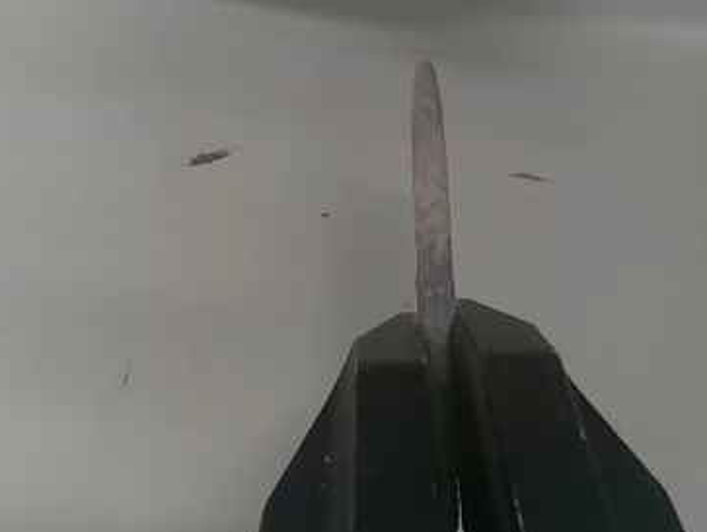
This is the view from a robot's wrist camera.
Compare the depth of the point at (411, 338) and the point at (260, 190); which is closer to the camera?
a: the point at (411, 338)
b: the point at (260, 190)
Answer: a
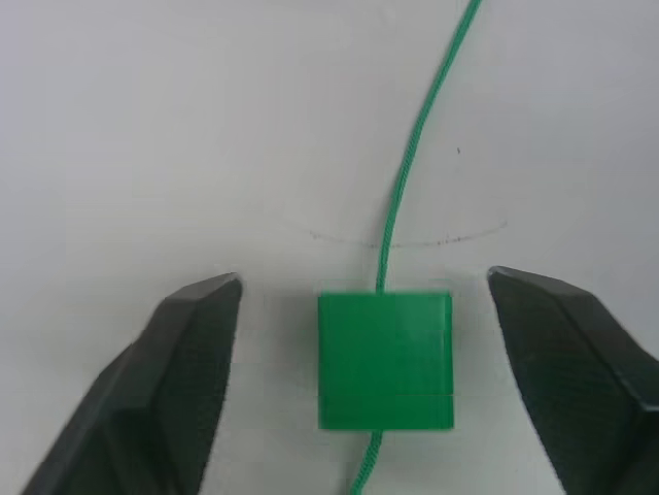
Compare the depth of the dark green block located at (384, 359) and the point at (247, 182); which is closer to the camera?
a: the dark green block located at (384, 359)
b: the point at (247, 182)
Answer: a
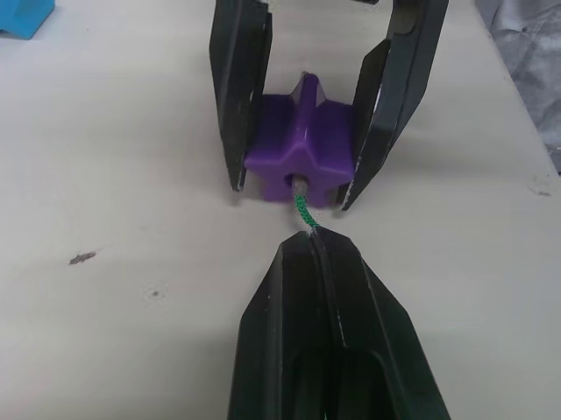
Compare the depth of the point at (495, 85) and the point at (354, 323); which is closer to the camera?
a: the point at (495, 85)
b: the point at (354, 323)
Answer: b
